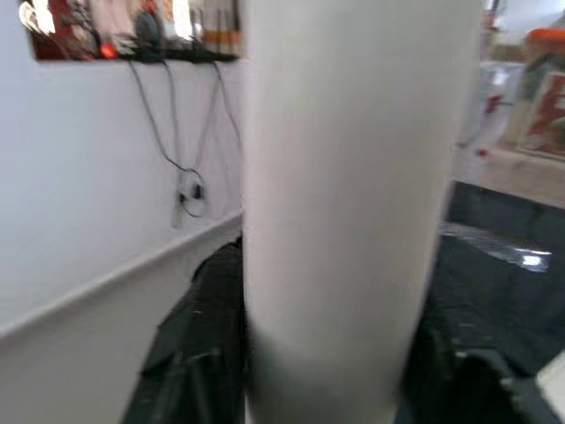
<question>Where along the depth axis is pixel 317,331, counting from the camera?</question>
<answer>About 2.4 in</answer>
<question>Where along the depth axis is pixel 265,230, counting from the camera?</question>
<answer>About 2.4 in</answer>
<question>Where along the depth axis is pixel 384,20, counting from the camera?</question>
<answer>About 2.0 in</answer>
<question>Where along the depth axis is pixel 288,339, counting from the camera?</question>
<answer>About 2.5 in</answer>
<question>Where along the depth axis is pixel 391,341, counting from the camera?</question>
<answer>About 2.5 in</answer>
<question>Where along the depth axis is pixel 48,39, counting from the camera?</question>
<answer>About 34.5 in</answer>
